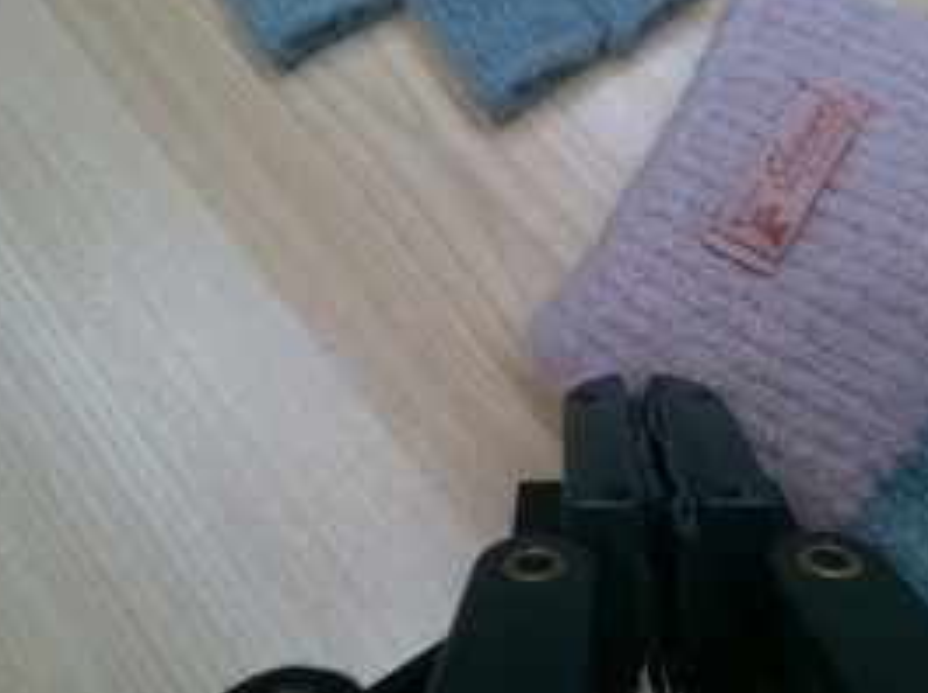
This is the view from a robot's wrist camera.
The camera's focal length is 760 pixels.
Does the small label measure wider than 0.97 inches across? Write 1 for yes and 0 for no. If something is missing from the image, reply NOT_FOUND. 0
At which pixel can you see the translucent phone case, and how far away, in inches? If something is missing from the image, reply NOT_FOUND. NOT_FOUND
